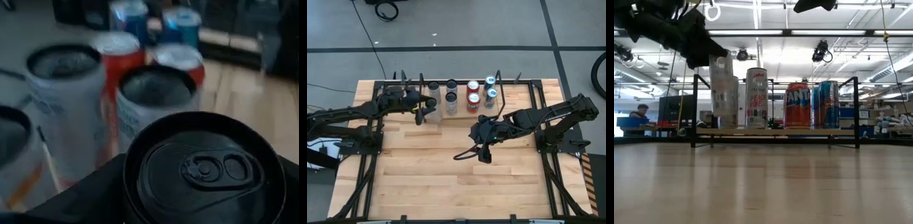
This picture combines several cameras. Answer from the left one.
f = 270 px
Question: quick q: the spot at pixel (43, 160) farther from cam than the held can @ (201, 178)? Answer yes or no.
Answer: Yes.

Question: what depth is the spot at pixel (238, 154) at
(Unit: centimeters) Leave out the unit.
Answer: 9.4

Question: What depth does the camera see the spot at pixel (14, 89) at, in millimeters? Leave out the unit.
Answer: 2062

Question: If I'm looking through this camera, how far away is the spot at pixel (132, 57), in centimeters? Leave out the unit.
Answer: 30.1

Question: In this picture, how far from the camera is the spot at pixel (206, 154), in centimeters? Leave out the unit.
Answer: 9.4

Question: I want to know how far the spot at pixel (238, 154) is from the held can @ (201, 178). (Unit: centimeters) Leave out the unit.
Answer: 1.8

